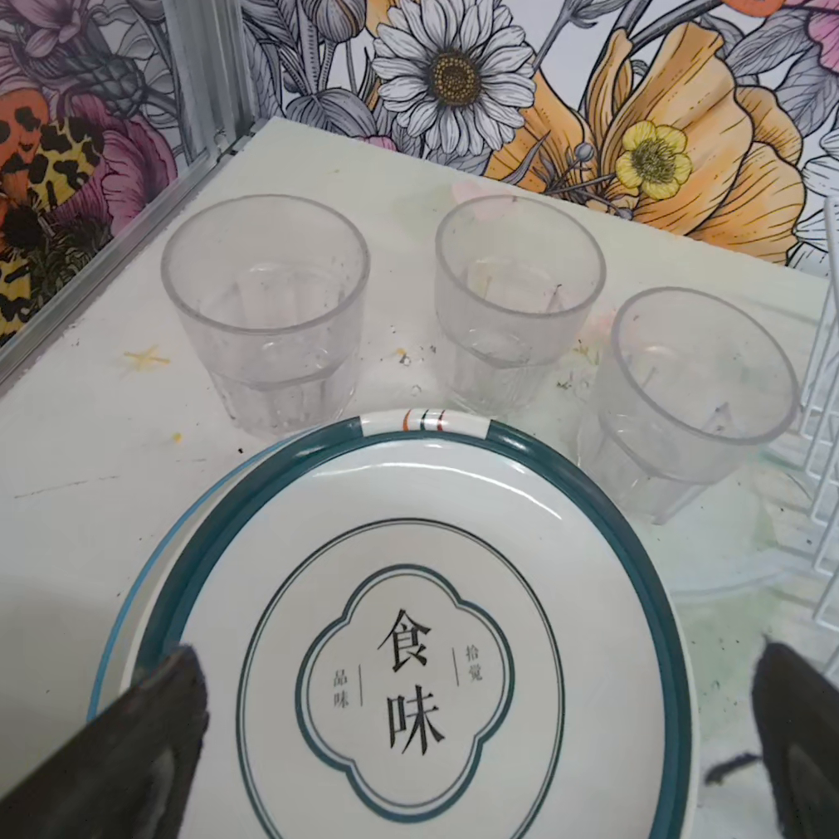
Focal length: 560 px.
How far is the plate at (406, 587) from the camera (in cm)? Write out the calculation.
Real size ≈ 21.3 cm
Edge pixels: (106, 648), (682, 641)
Apparent size = √((682 - 106)² + (648 - 641)²) = 576 px
Depth = focal length × real size / apparent size = 560 × 21.3 / 576 = 20.7 cm
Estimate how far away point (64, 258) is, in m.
0.376
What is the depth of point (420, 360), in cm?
33.9
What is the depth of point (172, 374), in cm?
30.1
